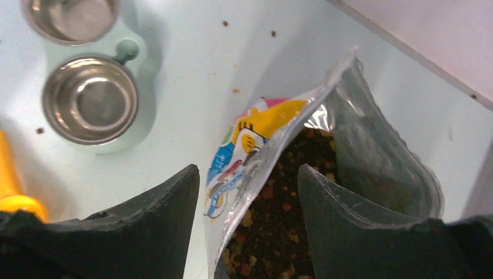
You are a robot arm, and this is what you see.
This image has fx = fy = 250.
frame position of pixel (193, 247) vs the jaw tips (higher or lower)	Lower.
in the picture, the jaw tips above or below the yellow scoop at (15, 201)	Above.
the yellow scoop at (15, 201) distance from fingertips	15.7 in.
